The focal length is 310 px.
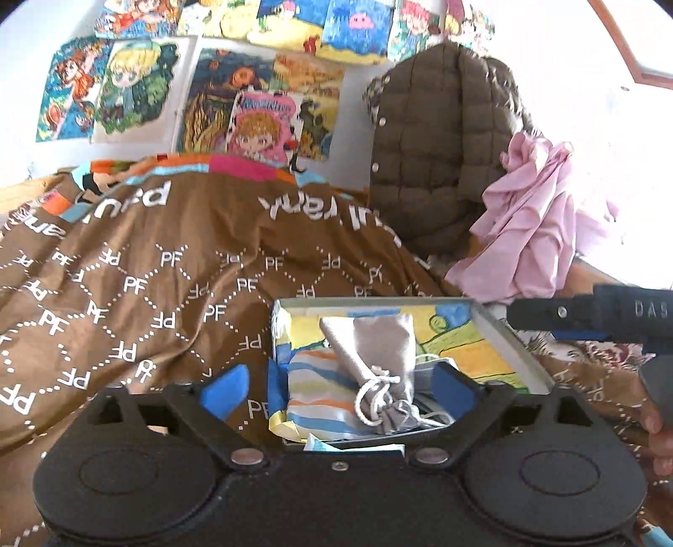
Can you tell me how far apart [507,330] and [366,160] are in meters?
0.89

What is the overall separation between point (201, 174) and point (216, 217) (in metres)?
0.13

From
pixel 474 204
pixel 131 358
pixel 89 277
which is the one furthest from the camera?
pixel 474 204

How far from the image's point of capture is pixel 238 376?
0.13 m

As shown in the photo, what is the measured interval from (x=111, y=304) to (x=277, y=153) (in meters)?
0.81

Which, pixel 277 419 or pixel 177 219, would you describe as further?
pixel 177 219

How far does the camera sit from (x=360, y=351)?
334 millimetres

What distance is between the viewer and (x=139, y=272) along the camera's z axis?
38.4cm

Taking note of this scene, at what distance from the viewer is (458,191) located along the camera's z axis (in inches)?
27.38

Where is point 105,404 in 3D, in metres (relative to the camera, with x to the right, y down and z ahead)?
(-0.076, 0.037, 0.076)

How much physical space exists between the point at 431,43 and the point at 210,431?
1.51 meters

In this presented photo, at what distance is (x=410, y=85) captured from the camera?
0.73 metres

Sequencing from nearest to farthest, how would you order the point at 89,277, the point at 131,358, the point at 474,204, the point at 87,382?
the point at 87,382
the point at 131,358
the point at 89,277
the point at 474,204

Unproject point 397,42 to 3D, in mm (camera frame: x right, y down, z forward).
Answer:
(230, -989, 956)

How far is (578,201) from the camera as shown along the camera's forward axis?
1.691ft

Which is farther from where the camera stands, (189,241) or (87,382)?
(189,241)

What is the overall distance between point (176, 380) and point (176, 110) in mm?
895

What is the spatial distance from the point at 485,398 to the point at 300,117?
108.9 cm

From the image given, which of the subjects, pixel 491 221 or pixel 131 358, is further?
pixel 491 221

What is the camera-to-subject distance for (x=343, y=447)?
0.26 metres

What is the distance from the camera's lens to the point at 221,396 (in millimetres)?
114

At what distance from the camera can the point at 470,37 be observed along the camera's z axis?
1.03 m

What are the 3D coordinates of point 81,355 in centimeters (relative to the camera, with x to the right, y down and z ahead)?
(-28.1, 7.2, 24.9)
